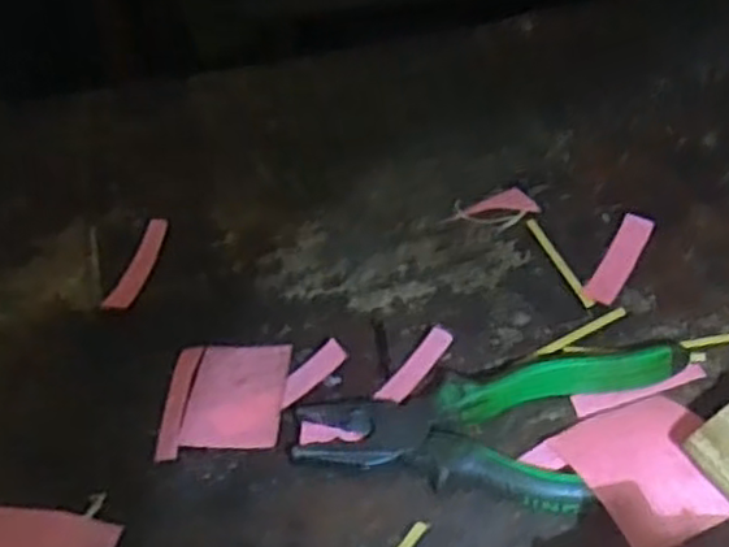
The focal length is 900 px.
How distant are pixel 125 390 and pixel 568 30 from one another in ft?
1.459

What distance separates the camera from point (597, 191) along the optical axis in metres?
0.555

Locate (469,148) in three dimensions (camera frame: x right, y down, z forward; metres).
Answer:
(0.071, -0.084, 0.600)

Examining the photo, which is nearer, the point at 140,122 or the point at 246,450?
the point at 246,450

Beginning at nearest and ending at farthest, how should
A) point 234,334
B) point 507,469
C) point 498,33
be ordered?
point 507,469
point 234,334
point 498,33

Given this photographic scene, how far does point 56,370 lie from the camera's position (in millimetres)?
482

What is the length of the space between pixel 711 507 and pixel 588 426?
2.72 inches

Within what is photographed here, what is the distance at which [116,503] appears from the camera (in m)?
0.425

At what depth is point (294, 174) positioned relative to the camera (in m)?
0.595

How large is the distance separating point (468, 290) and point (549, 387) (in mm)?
89

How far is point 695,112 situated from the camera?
60.6 cm

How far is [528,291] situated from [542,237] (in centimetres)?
4.5

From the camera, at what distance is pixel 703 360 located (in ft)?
1.484

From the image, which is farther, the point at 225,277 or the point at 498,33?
the point at 498,33

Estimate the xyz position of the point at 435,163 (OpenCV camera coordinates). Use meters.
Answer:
(0.048, -0.074, 0.593)

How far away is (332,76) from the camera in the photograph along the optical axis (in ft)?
2.231

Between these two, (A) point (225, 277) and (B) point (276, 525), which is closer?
(B) point (276, 525)

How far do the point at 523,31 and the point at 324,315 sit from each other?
0.330 m

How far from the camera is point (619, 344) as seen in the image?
46.7 cm

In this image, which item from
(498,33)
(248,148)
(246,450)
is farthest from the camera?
(498,33)

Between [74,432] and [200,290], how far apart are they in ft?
0.346

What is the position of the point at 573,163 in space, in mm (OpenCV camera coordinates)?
(137, -72, 576)

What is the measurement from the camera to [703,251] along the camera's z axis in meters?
0.513
